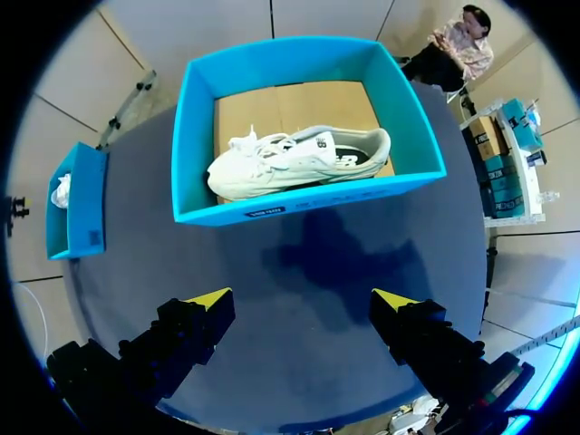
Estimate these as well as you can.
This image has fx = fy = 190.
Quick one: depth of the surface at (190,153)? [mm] ~237 millimetres
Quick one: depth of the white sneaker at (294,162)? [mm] ~235 millimetres
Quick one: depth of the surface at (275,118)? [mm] ~344 millimetres
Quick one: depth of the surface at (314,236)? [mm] ~339 millimetres
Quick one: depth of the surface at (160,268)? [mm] ~321 millimetres
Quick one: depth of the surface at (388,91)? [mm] ~279 millimetres
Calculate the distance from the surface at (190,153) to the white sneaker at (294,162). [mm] ~160 millimetres
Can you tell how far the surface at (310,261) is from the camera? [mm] ~336 millimetres
